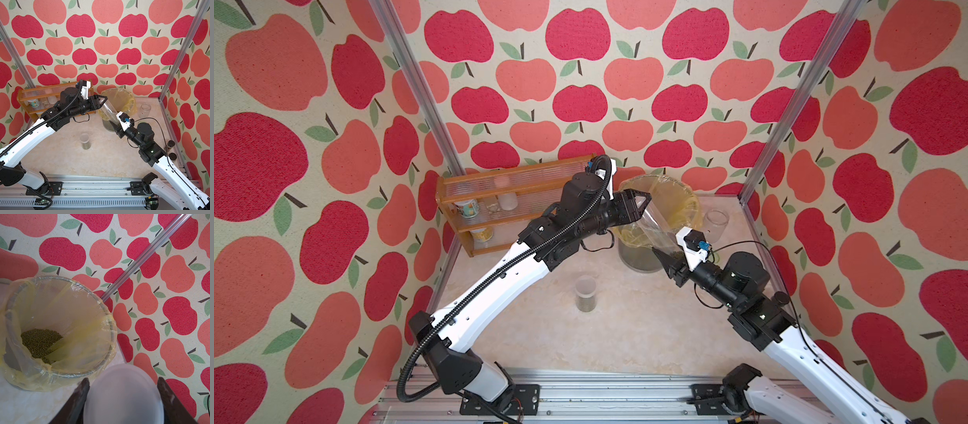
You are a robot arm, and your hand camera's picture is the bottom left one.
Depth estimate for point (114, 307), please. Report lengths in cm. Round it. Around 84cm
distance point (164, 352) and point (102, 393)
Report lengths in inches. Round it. Around 24in
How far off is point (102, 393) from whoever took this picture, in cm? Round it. Around 8cm
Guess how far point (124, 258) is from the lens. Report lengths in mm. Around 645mm
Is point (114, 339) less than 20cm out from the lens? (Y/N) N
